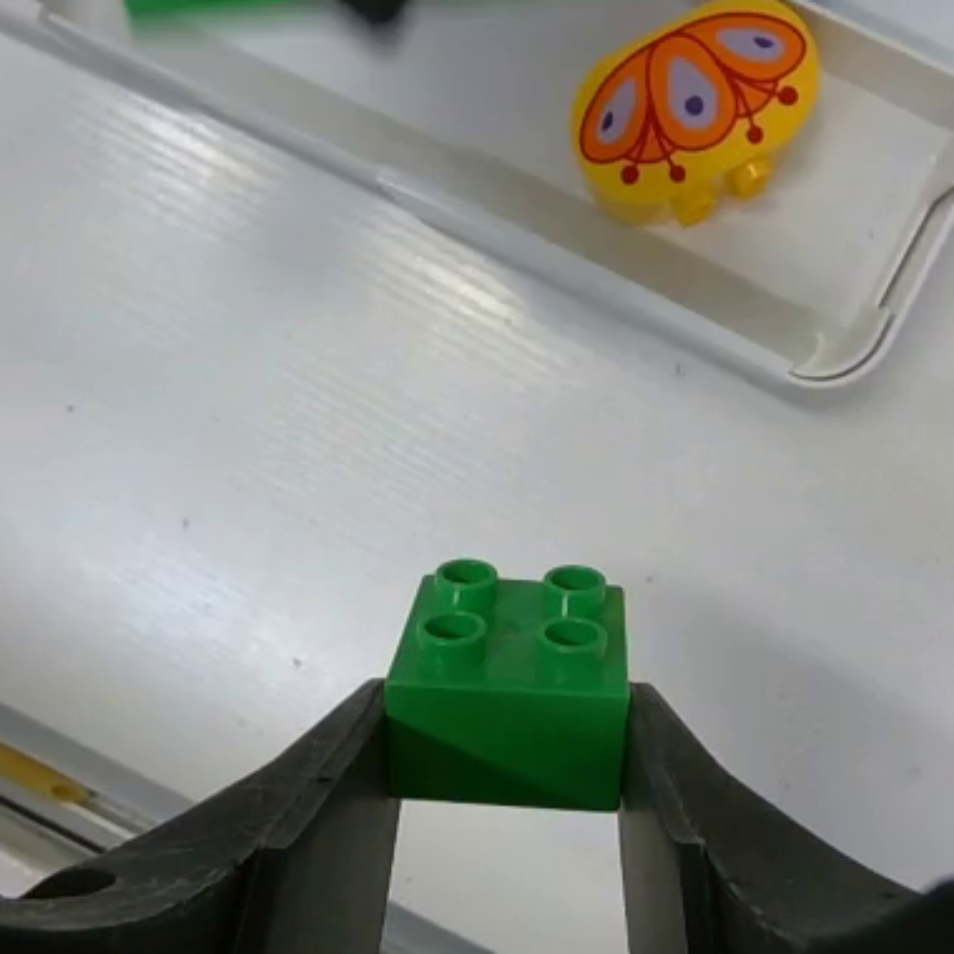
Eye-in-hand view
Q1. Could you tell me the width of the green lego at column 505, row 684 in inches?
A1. 1.2

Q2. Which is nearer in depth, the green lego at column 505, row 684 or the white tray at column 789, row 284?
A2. green lego

